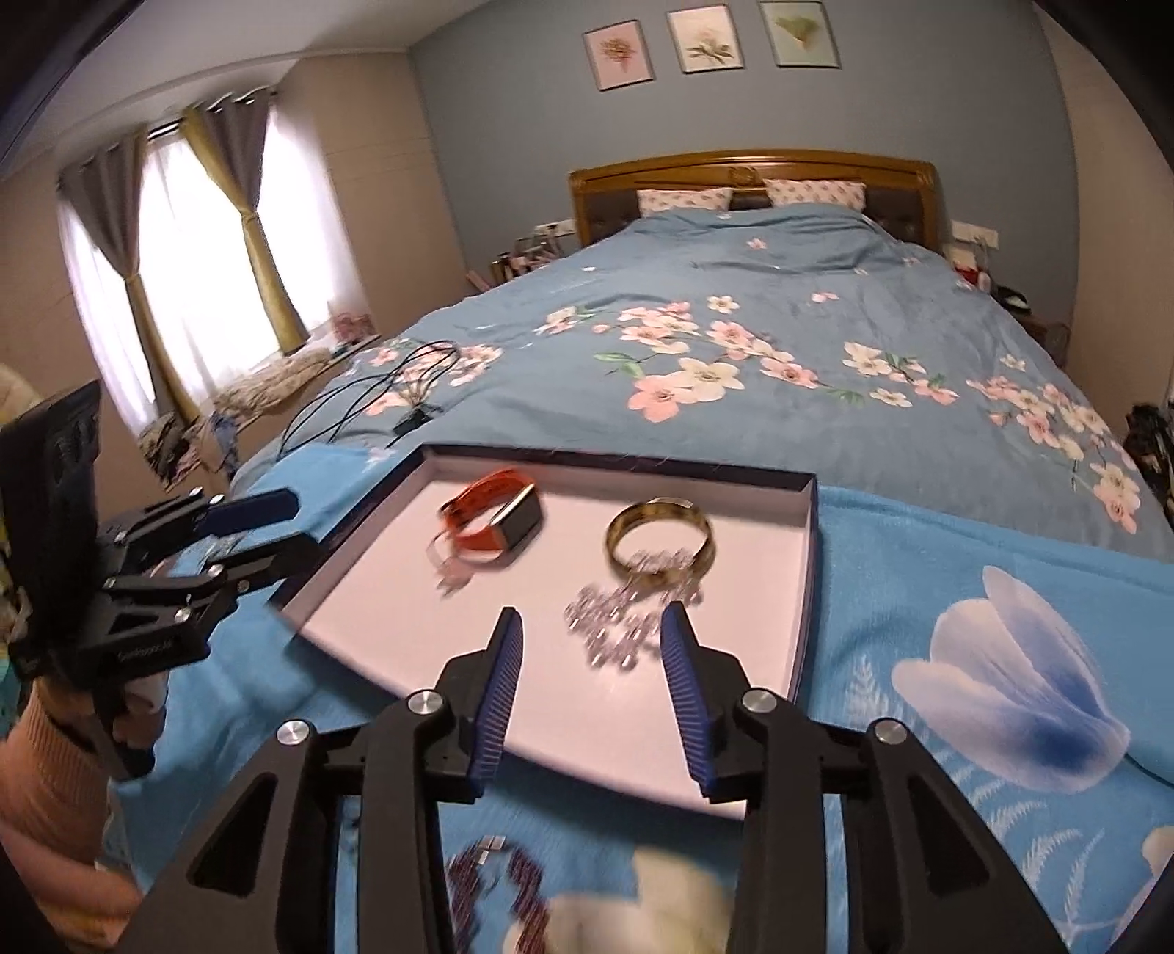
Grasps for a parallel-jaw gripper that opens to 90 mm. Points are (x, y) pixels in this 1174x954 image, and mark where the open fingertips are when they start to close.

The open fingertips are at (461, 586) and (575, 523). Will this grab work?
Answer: No

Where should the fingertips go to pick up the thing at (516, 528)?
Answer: [[435, 545], [553, 493]]

